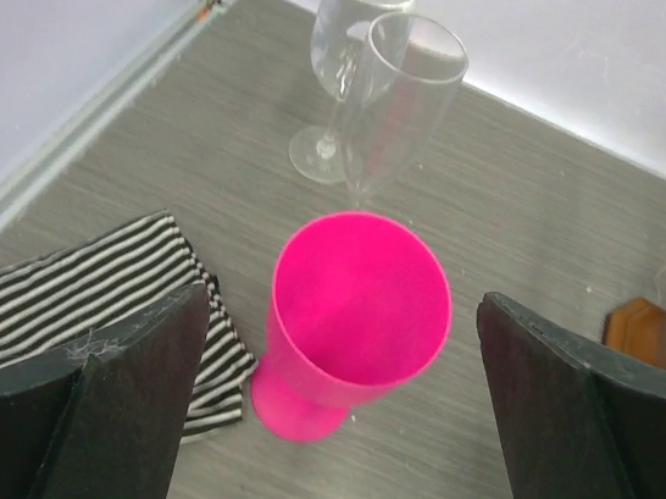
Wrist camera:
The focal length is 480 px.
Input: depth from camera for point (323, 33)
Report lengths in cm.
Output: Close to 33.0 cm.
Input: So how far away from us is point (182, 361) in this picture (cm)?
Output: Close to 12.8 cm.
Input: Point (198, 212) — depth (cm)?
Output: 40.2 cm or so.
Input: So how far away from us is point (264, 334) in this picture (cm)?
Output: Estimated at 36.1 cm.
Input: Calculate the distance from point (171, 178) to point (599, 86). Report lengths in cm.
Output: It comes to 47.8 cm.
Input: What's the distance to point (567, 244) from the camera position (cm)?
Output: Looks like 47.3 cm.
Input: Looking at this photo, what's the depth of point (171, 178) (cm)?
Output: Close to 41.4 cm.
